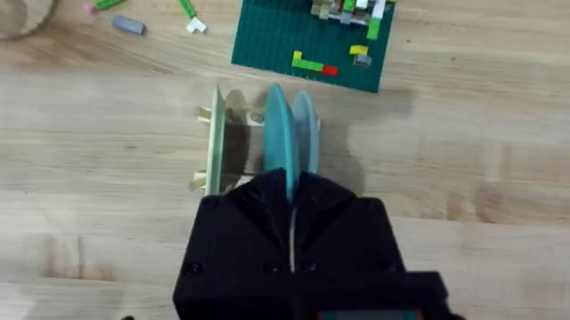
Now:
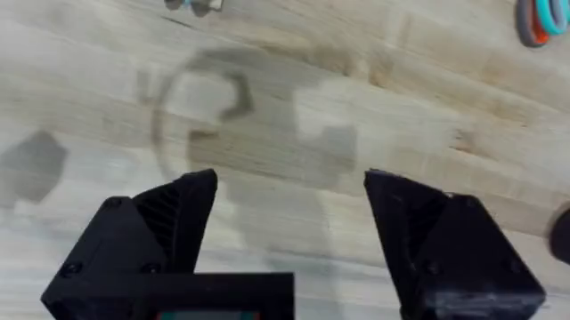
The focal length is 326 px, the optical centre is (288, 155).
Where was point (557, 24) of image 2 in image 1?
out of view
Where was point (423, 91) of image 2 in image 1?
[543, 216]
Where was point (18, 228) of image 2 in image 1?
out of view
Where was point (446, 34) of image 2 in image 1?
[554, 152]
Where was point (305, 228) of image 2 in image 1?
out of view
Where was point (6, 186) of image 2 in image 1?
out of view
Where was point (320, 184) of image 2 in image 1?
out of view
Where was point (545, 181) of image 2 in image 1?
out of view
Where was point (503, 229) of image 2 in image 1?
out of view
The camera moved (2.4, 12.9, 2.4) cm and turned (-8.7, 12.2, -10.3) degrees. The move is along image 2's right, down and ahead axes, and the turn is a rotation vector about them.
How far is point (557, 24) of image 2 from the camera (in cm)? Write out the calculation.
Match in image 1: out of view, so can't triangulate
Depth ~ 38.6 cm
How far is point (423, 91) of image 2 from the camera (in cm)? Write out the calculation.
Match in image 1: (543, 216)
Lens distortion: small
Without the rotation = (543, 216) rotated by (8.7, -12.2, 10.3) degrees = (434, 194)
Disparity in y = 194 - 91 = 103 px
Pixels from centre = 194 - 155 = 39 px
Depth = (focal length * move down - pixels from centre * move ahead) / disparity = (326 * 12.9 - 39 * 2.4) / 103 = (4205.4 - 93.6) / 103 = 4111.8 / 103 = 39.9 cm
